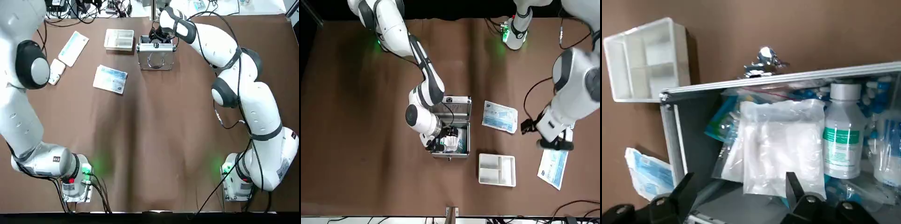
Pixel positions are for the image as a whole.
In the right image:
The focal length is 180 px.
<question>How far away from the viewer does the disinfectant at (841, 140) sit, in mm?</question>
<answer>182</answer>
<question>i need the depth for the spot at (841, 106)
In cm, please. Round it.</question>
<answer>18</answer>
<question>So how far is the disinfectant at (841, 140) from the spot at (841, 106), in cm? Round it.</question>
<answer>4</answer>
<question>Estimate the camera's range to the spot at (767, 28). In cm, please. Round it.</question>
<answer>26</answer>
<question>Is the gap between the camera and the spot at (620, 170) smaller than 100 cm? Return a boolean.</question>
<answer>True</answer>
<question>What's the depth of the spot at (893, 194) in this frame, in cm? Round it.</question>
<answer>20</answer>
